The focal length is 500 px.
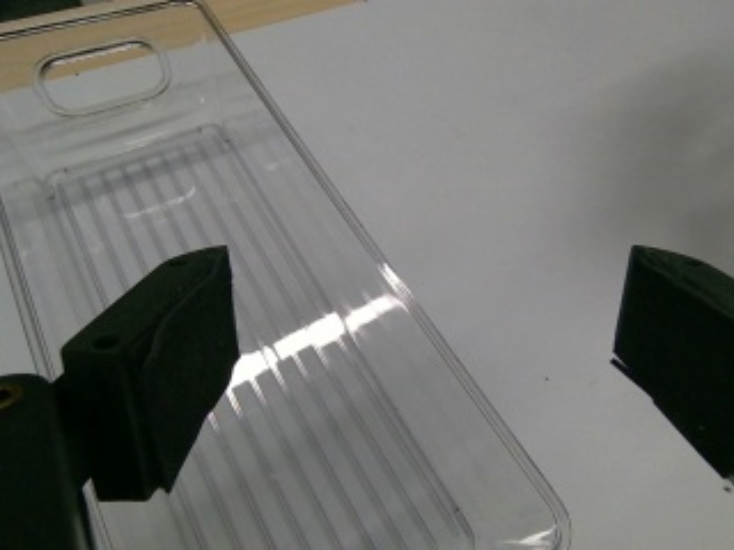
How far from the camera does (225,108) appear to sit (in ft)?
0.947

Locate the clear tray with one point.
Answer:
(198,230)

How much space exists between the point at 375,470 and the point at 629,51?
13.90 inches

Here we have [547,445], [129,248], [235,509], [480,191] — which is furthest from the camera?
[480,191]

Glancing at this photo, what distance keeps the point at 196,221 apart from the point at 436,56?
199mm

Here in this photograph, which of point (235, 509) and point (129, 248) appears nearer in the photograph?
point (235, 509)

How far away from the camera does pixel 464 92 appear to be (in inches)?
12.48

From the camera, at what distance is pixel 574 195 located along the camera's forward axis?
0.916ft

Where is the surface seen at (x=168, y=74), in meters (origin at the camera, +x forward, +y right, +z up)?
(0.245, -0.096, 0.098)

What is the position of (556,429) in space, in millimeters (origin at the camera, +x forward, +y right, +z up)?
(208, 81, -66)

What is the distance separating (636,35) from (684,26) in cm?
5.2

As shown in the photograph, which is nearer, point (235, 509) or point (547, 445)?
point (235, 509)

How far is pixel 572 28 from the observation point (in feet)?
1.203

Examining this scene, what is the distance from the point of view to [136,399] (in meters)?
0.069

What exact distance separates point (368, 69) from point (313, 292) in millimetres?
167

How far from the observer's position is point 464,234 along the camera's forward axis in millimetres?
258

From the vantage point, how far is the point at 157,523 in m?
0.179

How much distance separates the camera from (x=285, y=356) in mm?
215
